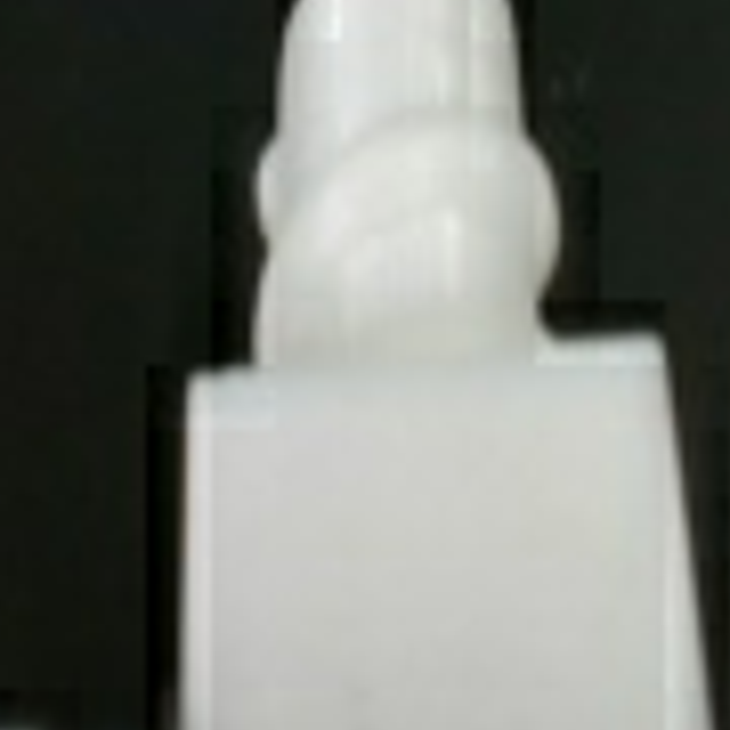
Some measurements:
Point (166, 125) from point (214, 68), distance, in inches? 0.2 in
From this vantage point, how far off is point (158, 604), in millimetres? 110 mm
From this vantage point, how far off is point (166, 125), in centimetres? 12.4 cm
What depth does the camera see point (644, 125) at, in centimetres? 12.4 cm
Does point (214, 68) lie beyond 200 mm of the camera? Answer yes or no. no
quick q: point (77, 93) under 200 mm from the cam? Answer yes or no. yes
